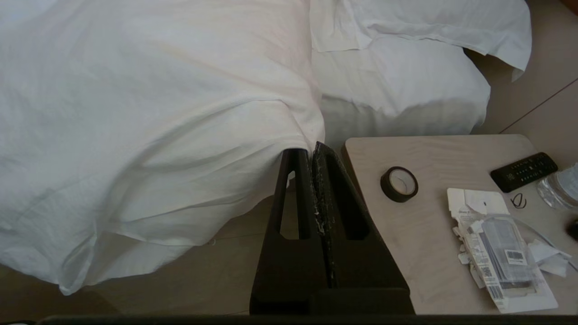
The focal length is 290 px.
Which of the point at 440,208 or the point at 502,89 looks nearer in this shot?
the point at 440,208

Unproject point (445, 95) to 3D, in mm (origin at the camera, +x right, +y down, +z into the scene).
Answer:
(295, -131, 547)

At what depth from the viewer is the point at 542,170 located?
0.573 metres

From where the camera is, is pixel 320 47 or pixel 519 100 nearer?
pixel 320 47

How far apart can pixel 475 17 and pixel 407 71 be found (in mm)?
204

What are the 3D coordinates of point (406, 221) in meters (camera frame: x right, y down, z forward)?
(0.177, 0.087, 0.437)

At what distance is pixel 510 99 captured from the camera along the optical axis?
684 millimetres

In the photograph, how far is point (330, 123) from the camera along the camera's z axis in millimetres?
521

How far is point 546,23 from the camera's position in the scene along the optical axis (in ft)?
1.963

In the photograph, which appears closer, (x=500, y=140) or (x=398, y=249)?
(x=398, y=249)

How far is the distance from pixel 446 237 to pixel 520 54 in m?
0.479

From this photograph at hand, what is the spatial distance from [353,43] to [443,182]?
11.43 inches

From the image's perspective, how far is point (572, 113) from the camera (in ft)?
1.897

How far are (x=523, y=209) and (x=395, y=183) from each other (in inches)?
10.57

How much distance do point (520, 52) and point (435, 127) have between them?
0.266m

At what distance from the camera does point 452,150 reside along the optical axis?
0.558 meters

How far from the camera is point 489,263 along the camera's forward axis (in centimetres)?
41.3

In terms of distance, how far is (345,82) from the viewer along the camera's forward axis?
1.599 ft

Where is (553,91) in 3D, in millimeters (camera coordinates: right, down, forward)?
(557, -155, 601)

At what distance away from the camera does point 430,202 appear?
0.470 m

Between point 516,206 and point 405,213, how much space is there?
246mm
